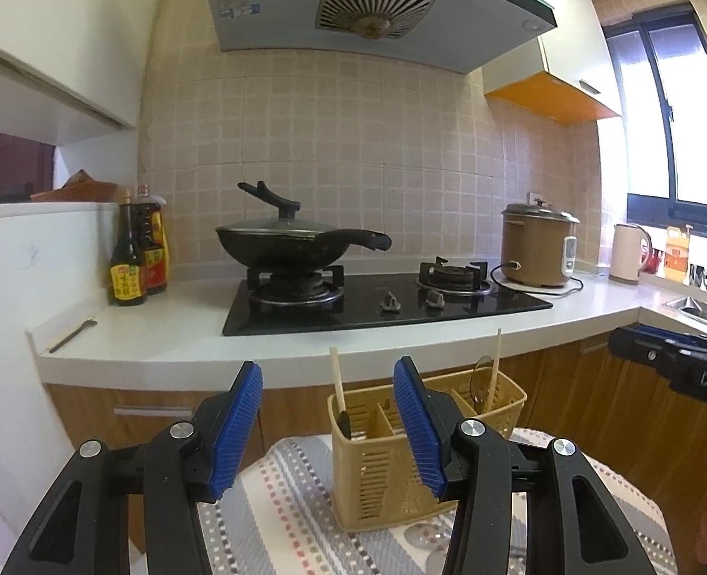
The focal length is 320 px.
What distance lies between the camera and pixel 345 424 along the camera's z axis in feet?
0.881

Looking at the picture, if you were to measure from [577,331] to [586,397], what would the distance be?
11.82 inches

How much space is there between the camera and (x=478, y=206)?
44.35 inches

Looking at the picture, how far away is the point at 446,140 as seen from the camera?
1.038 m

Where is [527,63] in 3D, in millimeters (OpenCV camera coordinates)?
(594, -735, 764)

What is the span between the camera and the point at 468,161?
1.077 metres

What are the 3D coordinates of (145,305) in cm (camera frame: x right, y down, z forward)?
(-47.8, 4.1, 63.4)

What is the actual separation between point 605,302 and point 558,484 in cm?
94.0

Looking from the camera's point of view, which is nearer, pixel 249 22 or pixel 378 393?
pixel 378 393

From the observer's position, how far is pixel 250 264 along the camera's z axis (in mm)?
649

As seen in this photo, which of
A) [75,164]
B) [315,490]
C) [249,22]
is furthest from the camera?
[75,164]

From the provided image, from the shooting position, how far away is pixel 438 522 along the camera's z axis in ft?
0.902

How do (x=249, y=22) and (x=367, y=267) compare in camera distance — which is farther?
(x=367, y=267)

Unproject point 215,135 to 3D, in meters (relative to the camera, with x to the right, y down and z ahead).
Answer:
(-0.415, -0.468, 0.847)

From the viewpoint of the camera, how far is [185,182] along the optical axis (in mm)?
856

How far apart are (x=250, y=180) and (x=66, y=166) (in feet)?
2.185

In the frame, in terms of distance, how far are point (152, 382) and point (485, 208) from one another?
3.855 ft

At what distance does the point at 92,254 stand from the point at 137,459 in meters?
0.741

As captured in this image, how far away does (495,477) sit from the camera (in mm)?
61

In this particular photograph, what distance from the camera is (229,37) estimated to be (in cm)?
70.1

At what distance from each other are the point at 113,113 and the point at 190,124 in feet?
0.871

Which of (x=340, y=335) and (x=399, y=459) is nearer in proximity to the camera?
(x=399, y=459)

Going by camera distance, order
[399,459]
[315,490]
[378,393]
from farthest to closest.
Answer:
[315,490]
[378,393]
[399,459]
